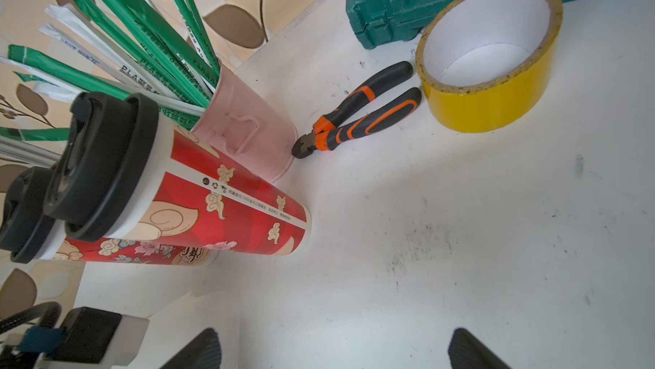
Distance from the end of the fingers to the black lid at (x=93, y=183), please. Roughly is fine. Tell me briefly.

Estimated at 14cm.

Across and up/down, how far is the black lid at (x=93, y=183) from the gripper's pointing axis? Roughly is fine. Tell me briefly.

You'd move 12cm left and 4cm up.

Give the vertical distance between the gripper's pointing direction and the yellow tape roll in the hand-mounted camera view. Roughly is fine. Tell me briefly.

10cm up in the wrist view.

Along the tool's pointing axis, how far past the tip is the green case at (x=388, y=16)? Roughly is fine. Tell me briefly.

24cm.

